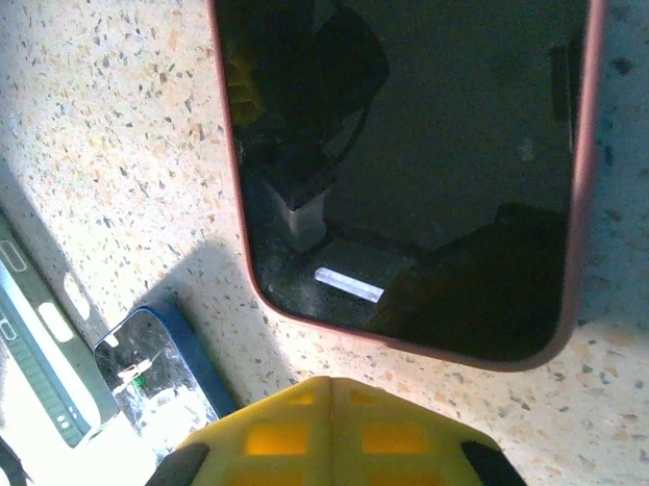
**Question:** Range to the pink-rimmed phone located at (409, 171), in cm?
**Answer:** 7 cm

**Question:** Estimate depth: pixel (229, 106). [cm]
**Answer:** 9 cm

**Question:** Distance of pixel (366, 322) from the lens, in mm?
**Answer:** 91 mm

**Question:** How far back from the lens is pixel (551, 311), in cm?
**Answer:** 7 cm

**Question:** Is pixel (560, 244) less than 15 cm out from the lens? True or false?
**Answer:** true

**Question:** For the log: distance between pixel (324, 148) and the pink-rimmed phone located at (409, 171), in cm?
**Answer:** 2 cm

